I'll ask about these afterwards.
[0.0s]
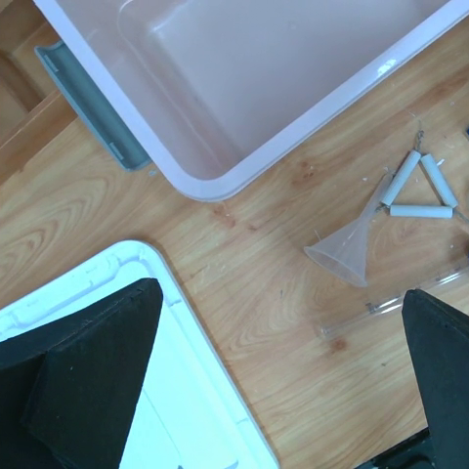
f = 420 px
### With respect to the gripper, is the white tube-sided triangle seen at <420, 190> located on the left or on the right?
right

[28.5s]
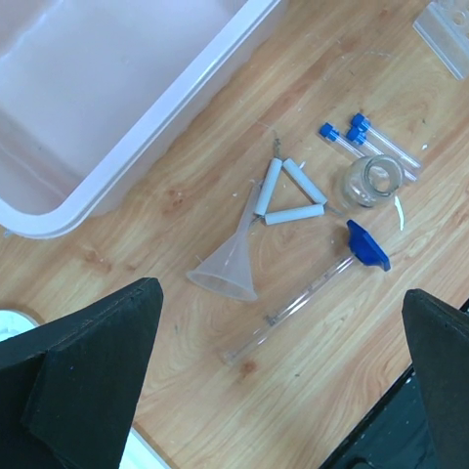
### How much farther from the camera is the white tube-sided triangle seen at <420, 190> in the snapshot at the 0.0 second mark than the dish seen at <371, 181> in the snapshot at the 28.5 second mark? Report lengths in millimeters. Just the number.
56

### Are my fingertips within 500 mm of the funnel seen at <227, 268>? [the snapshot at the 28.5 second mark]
Yep

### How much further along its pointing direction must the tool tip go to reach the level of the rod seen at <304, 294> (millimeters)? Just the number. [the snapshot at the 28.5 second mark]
136

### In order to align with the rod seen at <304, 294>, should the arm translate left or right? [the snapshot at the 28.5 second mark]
right

